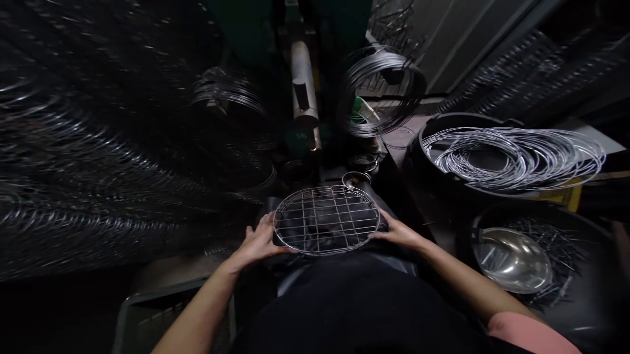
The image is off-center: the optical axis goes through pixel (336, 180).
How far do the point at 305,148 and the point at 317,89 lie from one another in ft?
1.414

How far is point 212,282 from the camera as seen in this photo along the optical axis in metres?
0.271

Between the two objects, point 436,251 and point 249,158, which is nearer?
point 436,251

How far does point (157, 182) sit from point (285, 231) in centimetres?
48.2

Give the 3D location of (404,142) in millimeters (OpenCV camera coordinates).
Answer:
(288, -212, 663)

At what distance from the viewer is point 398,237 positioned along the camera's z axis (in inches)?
13.16

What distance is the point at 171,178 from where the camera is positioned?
547 mm

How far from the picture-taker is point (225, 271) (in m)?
0.279

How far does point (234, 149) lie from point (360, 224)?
28.04 inches

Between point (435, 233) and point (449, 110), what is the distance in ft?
3.330

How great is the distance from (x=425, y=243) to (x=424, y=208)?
24.8cm

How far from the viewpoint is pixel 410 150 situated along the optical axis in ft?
1.669

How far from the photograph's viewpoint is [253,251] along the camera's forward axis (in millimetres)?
310

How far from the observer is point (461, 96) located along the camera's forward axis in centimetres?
95.1

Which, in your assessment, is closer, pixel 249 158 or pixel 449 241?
pixel 449 241

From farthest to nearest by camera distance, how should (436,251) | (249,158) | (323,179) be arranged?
(323,179) > (249,158) > (436,251)

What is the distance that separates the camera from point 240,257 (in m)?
0.298

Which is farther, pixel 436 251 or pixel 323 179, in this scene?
pixel 323 179

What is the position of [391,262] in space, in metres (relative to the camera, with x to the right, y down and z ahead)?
(0.123, 0.244, 0.349)

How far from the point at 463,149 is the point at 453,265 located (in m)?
0.513

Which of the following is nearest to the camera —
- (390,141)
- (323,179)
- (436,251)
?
(436,251)

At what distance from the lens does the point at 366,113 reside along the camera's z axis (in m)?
0.803

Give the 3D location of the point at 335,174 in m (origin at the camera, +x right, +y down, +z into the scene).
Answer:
(-0.008, -0.045, 1.040)
